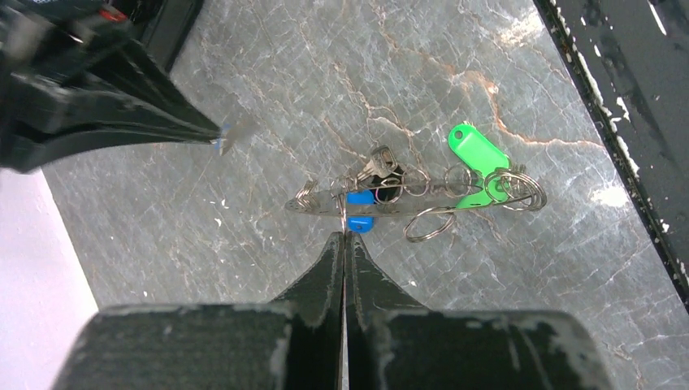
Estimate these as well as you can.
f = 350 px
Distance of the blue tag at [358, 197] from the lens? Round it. Approximately 30cm
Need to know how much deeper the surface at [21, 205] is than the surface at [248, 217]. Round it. Approximately 19cm
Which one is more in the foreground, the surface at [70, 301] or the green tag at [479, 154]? The green tag at [479, 154]
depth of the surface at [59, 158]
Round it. Approximately 17cm
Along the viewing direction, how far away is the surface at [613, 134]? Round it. Approximately 21cm
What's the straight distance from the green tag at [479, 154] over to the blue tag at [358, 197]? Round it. Approximately 10cm
